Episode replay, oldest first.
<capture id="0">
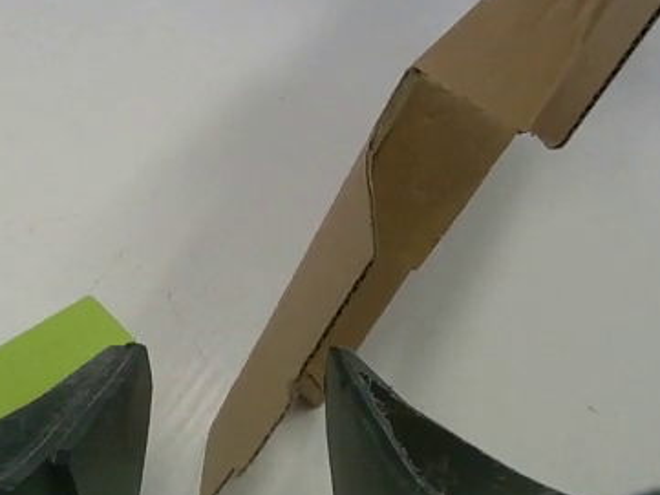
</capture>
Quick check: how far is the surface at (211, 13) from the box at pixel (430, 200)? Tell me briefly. Straight line: 27.0 centimetres.
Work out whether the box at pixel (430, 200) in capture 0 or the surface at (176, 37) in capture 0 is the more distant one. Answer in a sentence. I'd go with the surface at (176, 37) in capture 0.
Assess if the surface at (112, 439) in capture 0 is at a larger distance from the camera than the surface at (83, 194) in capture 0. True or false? false
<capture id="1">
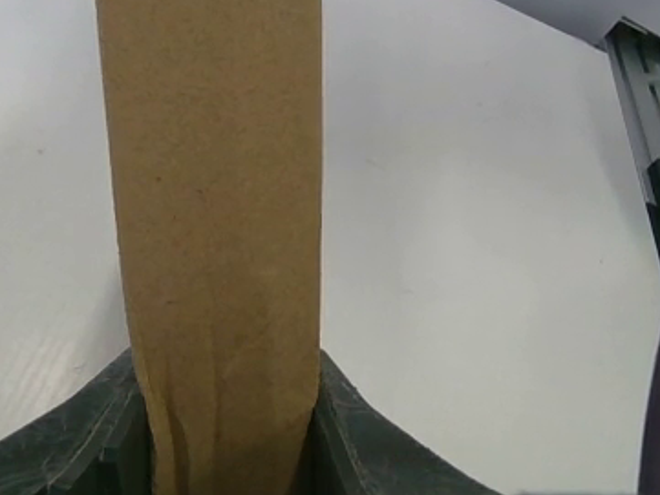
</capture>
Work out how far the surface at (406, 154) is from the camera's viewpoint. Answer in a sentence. I'd say 45.9 centimetres.
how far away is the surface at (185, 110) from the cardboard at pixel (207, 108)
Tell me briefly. About 0.3 centimetres apart.
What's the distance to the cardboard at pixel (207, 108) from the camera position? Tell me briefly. 9.6 centimetres, roughly.
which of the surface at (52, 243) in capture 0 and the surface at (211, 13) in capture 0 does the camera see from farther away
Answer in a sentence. The surface at (211, 13) in capture 0 is further away.
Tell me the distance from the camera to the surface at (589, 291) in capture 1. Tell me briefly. Roughly 44.7 centimetres from the viewpoint.
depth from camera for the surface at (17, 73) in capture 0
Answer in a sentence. It's about 32.0 centimetres away.
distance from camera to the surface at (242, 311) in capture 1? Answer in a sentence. It's about 10.5 centimetres away.
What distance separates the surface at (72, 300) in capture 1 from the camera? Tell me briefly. Somewhere near 29.0 centimetres.
